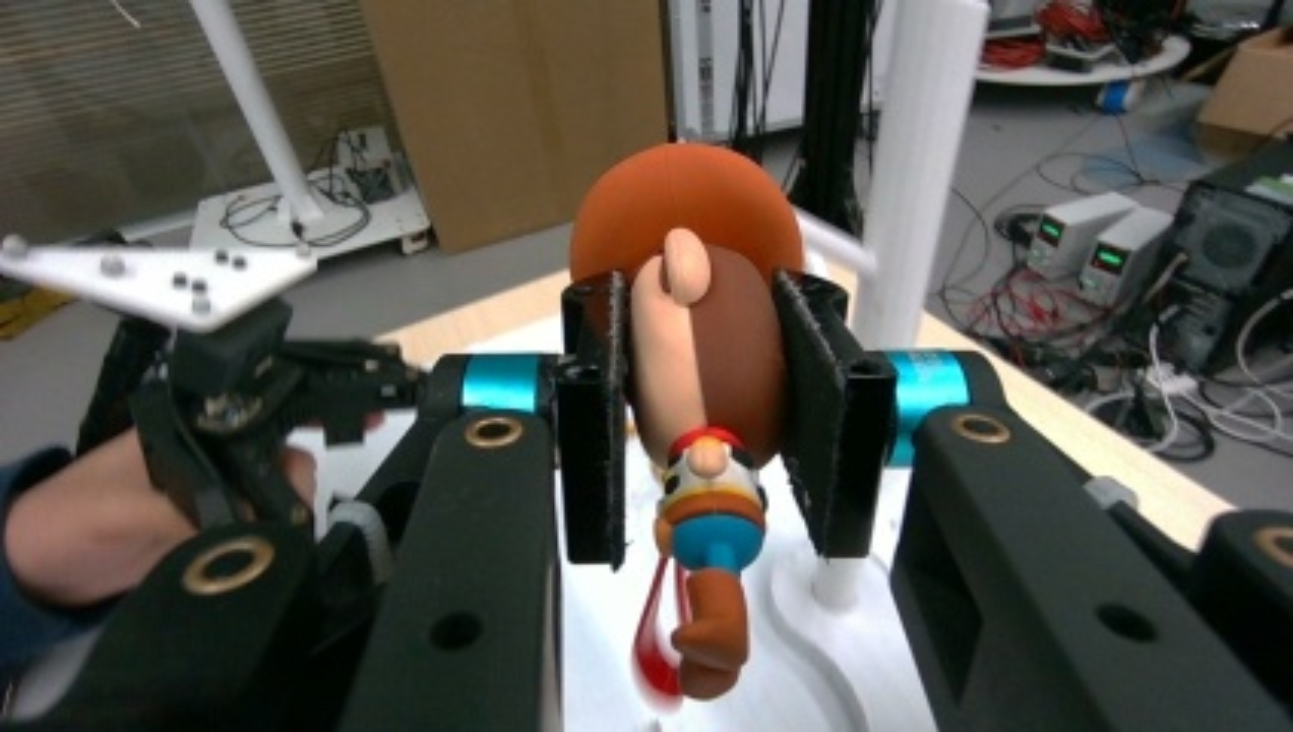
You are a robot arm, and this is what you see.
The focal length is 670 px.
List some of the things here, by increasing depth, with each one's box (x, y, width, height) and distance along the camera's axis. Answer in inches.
1. white pole: [851, 0, 137, 351], 6.3 in
2. black electronic device: [1162, 143, 131, 229], 45.4 in
3. white power supply: [1080, 207, 94, 101], 55.0 in
4. white power supply: [1028, 192, 109, 89], 59.2 in
5. cardboard box: [363, 0, 305, 253], 67.8 in
6. cardboard box: [1195, 27, 98, 129], 75.5 in
7. white pole: [189, 0, 134, 223], 75.7 in

